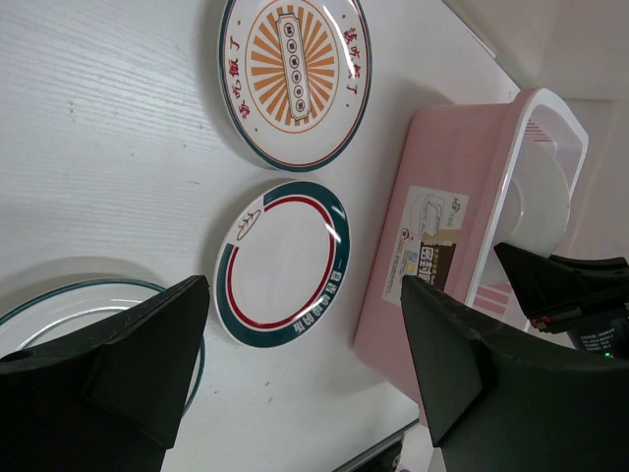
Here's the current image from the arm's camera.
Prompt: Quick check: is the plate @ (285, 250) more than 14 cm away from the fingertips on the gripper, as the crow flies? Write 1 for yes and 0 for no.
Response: 1

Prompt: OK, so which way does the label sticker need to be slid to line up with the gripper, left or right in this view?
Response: left

